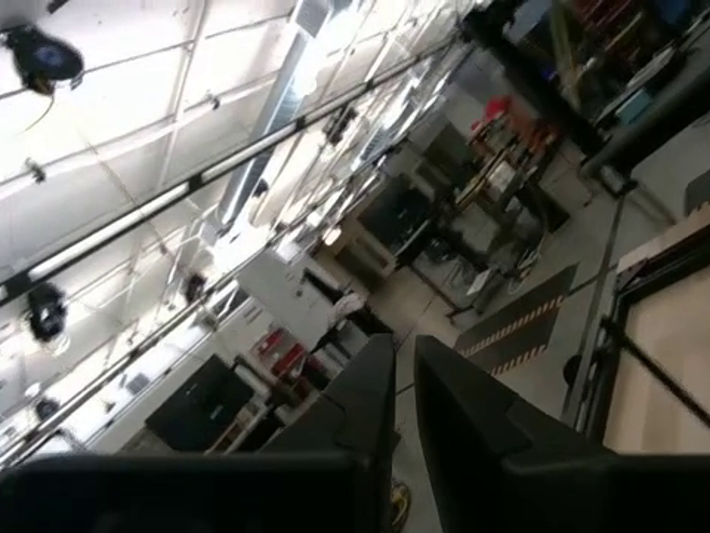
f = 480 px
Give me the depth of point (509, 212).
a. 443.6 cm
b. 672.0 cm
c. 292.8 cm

a. 443.6 cm

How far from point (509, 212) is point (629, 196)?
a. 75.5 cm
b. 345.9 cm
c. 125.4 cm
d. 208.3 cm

b. 345.9 cm

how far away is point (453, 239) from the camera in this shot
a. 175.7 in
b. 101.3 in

a. 175.7 in

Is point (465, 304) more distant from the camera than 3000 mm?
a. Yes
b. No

a. Yes

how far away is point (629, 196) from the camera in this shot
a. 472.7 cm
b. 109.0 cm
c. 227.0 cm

b. 109.0 cm

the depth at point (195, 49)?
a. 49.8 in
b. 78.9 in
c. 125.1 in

c. 125.1 in

